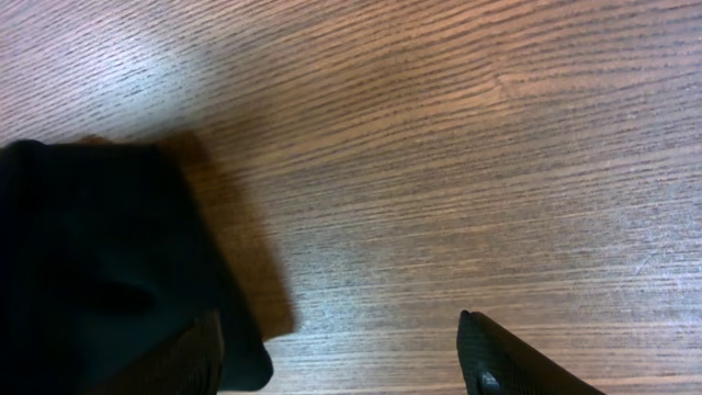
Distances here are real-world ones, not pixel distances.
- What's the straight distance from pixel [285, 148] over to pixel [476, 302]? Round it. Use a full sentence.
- The 3D distance between pixel [285, 148] and pixel [476, 302] comes to 10 centimeters.
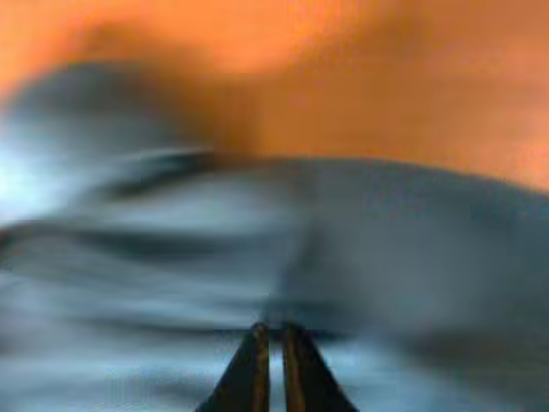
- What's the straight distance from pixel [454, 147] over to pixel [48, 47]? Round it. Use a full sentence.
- The 3D distance between pixel [454, 147] and pixel [48, 47] comes to 14 centimeters.
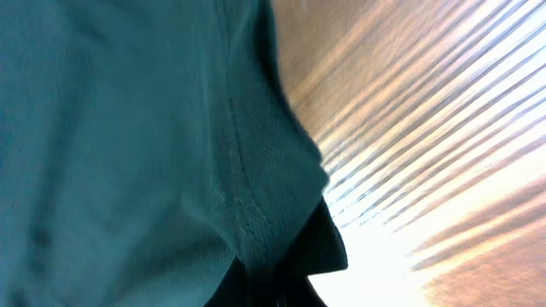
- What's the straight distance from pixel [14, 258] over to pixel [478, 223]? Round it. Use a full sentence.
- The 3D distance between pixel [14, 258] and pixel [478, 223] comes to 42 centimeters.
